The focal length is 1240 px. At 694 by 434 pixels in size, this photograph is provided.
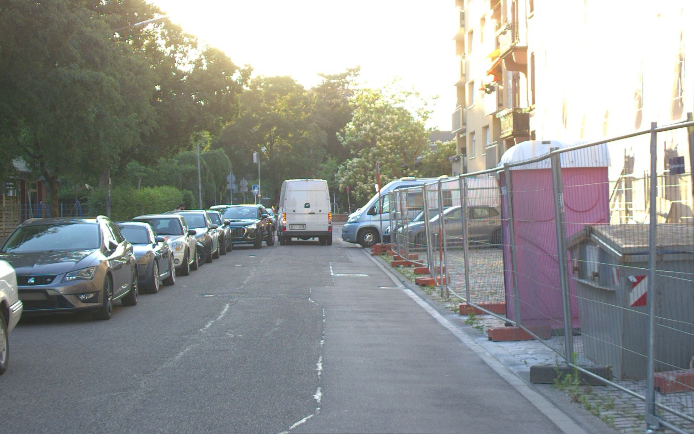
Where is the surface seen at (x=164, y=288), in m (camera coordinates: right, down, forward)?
(-3.27, 1.37, 22.52)

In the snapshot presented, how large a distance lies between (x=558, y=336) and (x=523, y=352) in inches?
52.6

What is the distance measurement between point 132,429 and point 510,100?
162ft

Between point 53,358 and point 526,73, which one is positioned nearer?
point 53,358

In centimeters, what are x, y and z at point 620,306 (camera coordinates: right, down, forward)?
(241, 81, 1081)

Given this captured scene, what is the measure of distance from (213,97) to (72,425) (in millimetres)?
44957

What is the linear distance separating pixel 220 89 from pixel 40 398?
45047 mm

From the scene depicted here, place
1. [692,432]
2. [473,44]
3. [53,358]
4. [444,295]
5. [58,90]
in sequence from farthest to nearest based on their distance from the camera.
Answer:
[473,44]
[58,90]
[444,295]
[53,358]
[692,432]

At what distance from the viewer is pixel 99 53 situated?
98.2 feet

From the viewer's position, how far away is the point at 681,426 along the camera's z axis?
8523 millimetres

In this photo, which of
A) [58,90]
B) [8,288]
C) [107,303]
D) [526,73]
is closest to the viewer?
[8,288]

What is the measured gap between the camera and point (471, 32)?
70214 mm

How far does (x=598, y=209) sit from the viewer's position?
1436cm

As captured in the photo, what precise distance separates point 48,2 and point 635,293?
1948 cm

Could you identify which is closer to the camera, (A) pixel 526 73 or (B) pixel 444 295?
(B) pixel 444 295

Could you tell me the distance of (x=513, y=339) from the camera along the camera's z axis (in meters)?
13.9

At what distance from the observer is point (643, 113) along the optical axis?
27550mm

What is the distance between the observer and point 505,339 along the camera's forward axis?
45.7ft

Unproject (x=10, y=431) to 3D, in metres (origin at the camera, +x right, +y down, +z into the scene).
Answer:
(-2.27, 1.48, 8.42)

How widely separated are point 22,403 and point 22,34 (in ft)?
59.4

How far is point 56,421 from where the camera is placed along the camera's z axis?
349 inches

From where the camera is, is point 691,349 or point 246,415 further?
point 691,349

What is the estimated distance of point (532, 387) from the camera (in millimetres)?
10797
